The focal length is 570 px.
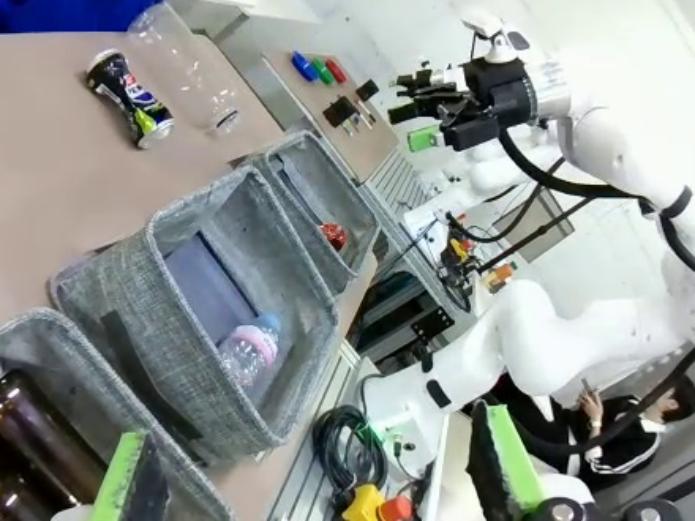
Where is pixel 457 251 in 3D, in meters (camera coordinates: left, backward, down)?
(-0.478, -2.462, -0.039)

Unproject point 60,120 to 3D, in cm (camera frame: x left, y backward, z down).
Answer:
(31.9, -57.7, -16.1)

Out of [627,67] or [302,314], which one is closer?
[302,314]

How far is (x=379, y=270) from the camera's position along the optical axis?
2.125 metres

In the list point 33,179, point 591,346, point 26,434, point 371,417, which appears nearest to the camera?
point 26,434

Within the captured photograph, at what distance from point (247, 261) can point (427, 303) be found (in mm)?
1740

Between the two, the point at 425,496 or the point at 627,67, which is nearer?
the point at 425,496

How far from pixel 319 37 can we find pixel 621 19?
1.681m

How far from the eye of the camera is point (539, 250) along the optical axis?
3.057 meters

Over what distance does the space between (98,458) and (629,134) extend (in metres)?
0.661

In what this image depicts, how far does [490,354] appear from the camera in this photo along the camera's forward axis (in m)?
0.969

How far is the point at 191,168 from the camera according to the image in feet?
2.495

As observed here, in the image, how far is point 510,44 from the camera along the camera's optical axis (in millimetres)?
662

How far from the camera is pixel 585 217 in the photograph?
3094mm

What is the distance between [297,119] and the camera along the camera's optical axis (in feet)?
7.140

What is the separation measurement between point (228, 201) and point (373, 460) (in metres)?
0.549

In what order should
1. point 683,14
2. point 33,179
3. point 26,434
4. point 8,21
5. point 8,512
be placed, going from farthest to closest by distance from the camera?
point 683,14, point 8,21, point 33,179, point 26,434, point 8,512

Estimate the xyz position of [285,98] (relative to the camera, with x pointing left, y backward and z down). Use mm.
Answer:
(236, -2181, -636)

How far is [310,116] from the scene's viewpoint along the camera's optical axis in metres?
2.128

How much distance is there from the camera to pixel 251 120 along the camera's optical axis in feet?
3.410

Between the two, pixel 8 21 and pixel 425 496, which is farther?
pixel 425 496

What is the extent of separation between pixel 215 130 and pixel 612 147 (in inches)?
23.23

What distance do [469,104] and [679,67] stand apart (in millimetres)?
2808
